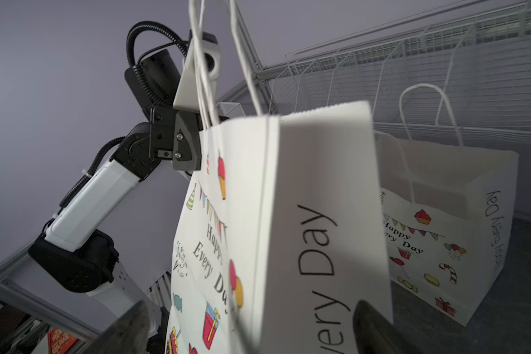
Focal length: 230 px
Input: How far off are the gripper fingertips from the bag located at x=460, y=225? Give it in inches. Tell me briefly.
Output: The gap from the gripper tips to the bag located at x=460, y=225 is around 12 inches.
